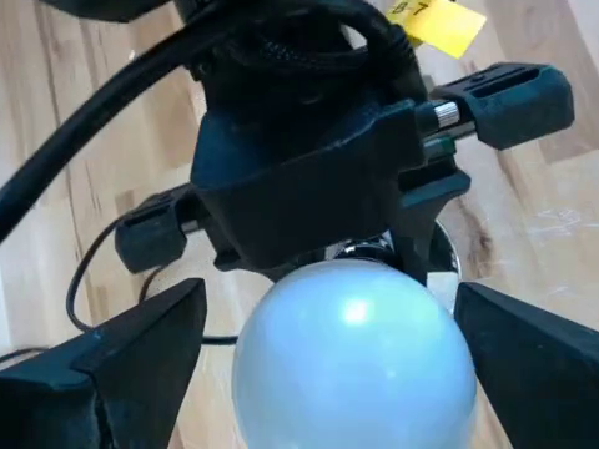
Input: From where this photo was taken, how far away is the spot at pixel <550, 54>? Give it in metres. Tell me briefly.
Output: Around 0.26 m.
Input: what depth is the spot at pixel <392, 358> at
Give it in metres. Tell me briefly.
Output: Approximately 0.08 m.
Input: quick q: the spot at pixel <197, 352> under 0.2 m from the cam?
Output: Yes
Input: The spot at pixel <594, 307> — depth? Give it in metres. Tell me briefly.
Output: 0.24 m or so.
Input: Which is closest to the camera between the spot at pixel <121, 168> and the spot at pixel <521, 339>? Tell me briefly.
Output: Should be the spot at pixel <521, 339>.
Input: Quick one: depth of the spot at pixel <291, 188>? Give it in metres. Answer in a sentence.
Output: It's 0.10 m away.
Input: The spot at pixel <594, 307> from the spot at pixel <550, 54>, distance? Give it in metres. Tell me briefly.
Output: About 0.16 m, straight-line.
